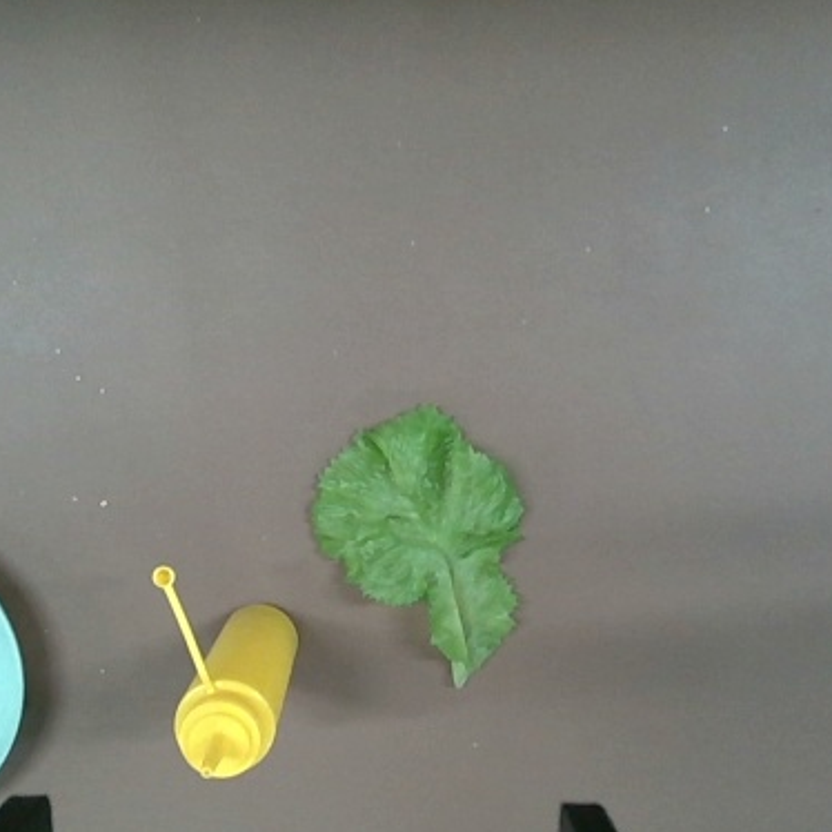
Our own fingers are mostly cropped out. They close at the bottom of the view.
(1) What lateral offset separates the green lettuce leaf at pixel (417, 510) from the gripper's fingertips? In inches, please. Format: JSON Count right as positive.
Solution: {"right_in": 1.7}
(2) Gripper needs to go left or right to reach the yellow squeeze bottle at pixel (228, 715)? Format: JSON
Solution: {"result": "left"}
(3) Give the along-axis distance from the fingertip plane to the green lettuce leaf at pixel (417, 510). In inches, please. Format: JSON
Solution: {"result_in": 14.2}
